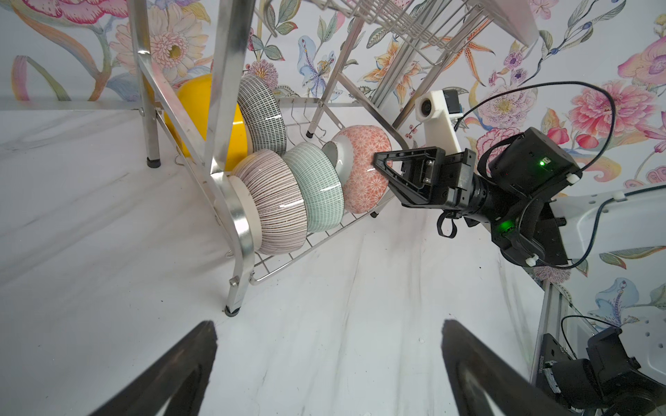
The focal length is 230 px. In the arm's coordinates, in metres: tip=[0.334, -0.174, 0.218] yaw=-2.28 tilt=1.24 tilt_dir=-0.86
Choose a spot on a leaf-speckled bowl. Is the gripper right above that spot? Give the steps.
Leaf-speckled bowl: at (363, 169)
Going straight down, the gripper lands at: (243, 395)
Error right in the image ≈ 0.070 m
Error up in the image ≈ 0.188 m
Image right, in the arm's axes = (cos(yaw), sin(yaw)) = (cos(-2.28), sin(-2.28)) = (-0.651, -0.759)
Image up, in the arm's axes = (-sin(yaw), cos(yaw)) = (0.759, -0.651)
Move = error right * image right + error up * image up = 0.070 * (-0.651, -0.759) + 0.188 * (0.759, -0.651) = (0.097, -0.176) m
Target = tip + move = (0.334, -0.174) + (0.097, -0.176) = (0.431, -0.350) m
Distance to move = sqrt(0.097^2 + (-0.176)^2) = 0.201 m
Lined up (within 0.02 m)? 0.201 >= 0.02, so no
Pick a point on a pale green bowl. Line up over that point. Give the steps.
Pale green bowl: at (316, 184)
Going straight down, the gripper lands at: (243, 395)
Error right in the image ≈ 0.019 m
Error up in the image ≈ 0.161 m
Image right, in the arm's axes = (cos(yaw), sin(yaw)) = (cos(-2.28), sin(-2.28)) = (-0.651, -0.759)
Image up, in the arm's axes = (-sin(yaw), cos(yaw)) = (0.759, -0.651)
Move = error right * image right + error up * image up = 0.019 * (-0.651, -0.759) + 0.161 * (0.759, -0.651) = (0.110, -0.119) m
Target = tip + move = (0.334, -0.174) + (0.110, -0.119) = (0.444, -0.293) m
Distance to move = sqrt(0.110^2 + (-0.119)^2) = 0.162 m
Lined up before the move (within 0.02 m)? 0.162 >= 0.02, so no
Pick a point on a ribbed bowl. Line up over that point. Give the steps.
Ribbed bowl: at (278, 201)
Going straight down, the gripper lands at: (243, 395)
Error right in the image ≈ -0.019 m (measured parallel to the ground, though from here the point appears right of the landing spot)
Error up in the image ≈ 0.121 m
Image right, in the arm's axes = (cos(yaw), sin(yaw)) = (cos(-2.28), sin(-2.28)) = (-0.651, -0.759)
Image up, in the arm's axes = (-sin(yaw), cos(yaw)) = (0.759, -0.651)
Move = error right * image right + error up * image up = -0.019 * (-0.651, -0.759) + 0.121 * (0.759, -0.651) = (0.104, -0.064) m
Target = tip + move = (0.334, -0.174) + (0.104, -0.064) = (0.438, -0.238) m
Distance to move = sqrt(0.104^2 + (-0.064)^2) = 0.122 m
Lined up before the move (within 0.02 m)? 0.122 >= 0.02, so no
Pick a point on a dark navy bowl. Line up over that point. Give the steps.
Dark navy bowl: at (261, 115)
Going straight down, the gripper lands at: (243, 395)
Error right in the image ≈ -0.057 m (measured parallel to the ground, though from here the point appears right of the landing spot)
Error up in the image ≈ 0.242 m
Image right, in the arm's axes = (cos(yaw), sin(yaw)) = (cos(-2.28), sin(-2.28)) = (-0.651, -0.759)
Image up, in the arm's axes = (-sin(yaw), cos(yaw)) = (0.759, -0.651)
Move = error right * image right + error up * image up = -0.057 * (-0.651, -0.759) + 0.242 * (0.759, -0.651) = (0.221, -0.114) m
Target = tip + move = (0.334, -0.174) + (0.221, -0.114) = (0.555, -0.288) m
Distance to move = sqrt(0.221^2 + (-0.114)^2) = 0.249 m
Lined up before the move (within 0.02 m)? 0.249 >= 0.02, so no
